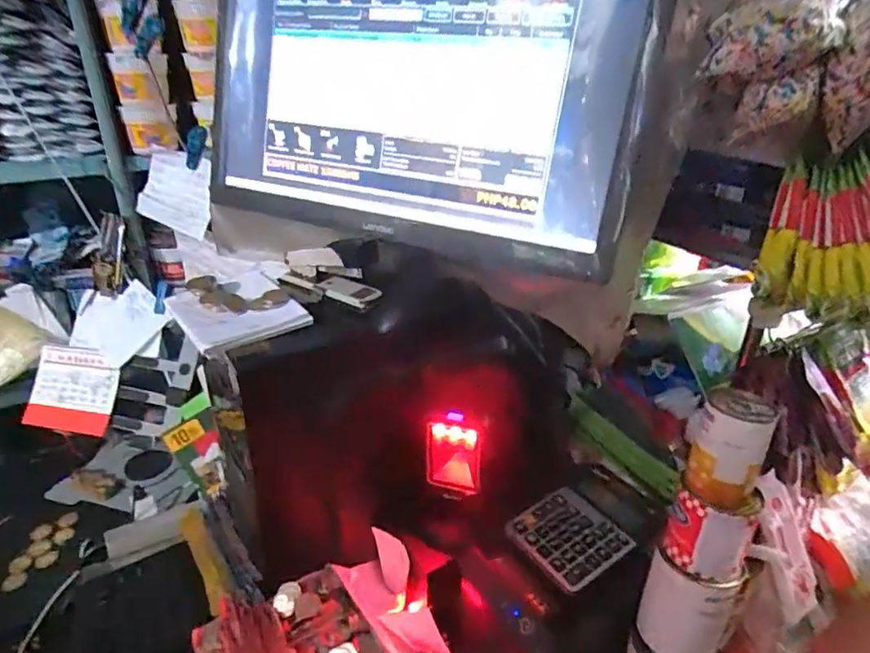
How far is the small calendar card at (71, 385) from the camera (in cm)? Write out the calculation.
Edges: (34, 382), (115, 399)
Real size: about 14.3 cm
Size in pixels = sqrt((115 - 34)^2 + (399 - 382)^2) = 83 px
Focal length: about 570 px
Distance = focal length * real size / size in pixels = 570 * 14.3 / 83 = 98.2 cm
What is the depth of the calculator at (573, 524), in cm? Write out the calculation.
Edges: (534, 563), (632, 491)
Real size: about 13.0 cm
Size in pixels = sqrt((632 - 534)^2 + (563 - 491)^2) = 122 px
Distance = focal length * real size / size in pixels = 570 * 13.0 / 122 = 60.7 cm
